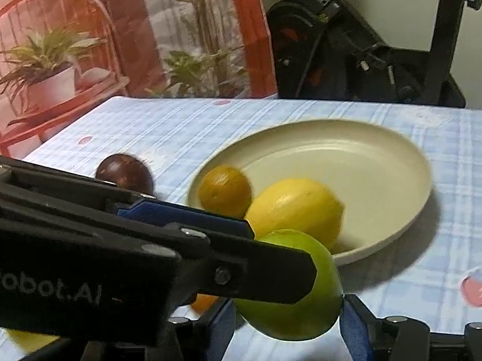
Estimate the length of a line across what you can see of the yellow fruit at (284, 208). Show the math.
Physical span ≈ 5.7 cm
Edge pixels: (251, 203), (342, 217)
Apparent span = sqrt((342 - 251)^2 + (217 - 203)^2) = 92 px
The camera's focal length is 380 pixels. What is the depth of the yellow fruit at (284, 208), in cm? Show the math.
Depth = focal length * physical span / apparent span = 380 * 5.7 / 92 = 23.5 cm
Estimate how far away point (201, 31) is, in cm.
105.6
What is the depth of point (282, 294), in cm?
10.4
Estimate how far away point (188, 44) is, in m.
1.05
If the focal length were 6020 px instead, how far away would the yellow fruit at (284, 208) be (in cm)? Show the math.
Depth = focal length * physical span / apparent span = 6020 * 5.7 / 92 = 373.0 cm
